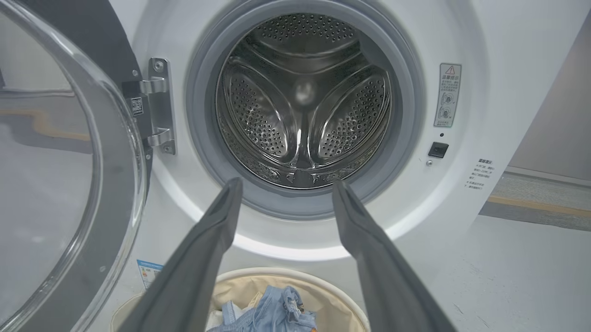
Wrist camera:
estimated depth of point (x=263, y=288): 0.417 meters
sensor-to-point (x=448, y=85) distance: 0.277 meters
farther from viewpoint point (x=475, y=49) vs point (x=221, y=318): Point (x=221, y=318)
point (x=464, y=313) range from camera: 0.599 meters
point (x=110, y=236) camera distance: 0.218 meters
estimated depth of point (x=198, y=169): 0.365 meters
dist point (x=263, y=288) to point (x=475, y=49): 0.480 meters
